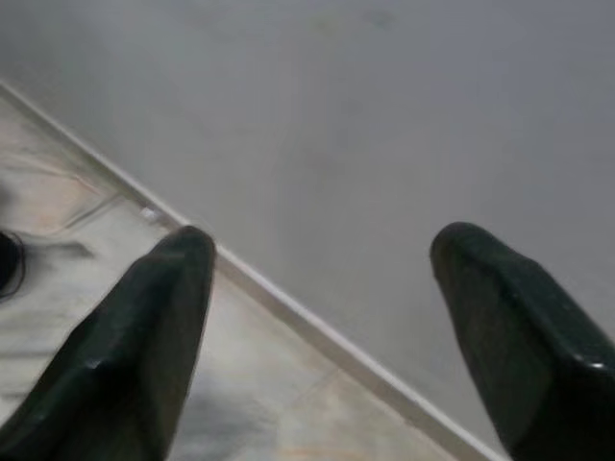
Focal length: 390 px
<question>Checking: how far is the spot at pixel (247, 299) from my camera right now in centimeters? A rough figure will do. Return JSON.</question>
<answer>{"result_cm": 93}</answer>
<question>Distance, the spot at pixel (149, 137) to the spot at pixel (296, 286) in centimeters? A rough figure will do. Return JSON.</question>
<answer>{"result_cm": 47}</answer>
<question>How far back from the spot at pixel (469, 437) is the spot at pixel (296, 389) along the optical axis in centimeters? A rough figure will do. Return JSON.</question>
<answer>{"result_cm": 11}</answer>
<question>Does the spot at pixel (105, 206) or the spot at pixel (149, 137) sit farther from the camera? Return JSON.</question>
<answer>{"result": "spot at pixel (105, 206)"}</answer>
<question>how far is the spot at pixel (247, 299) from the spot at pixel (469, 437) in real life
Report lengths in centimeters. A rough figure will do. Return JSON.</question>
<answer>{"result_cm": 53}</answer>
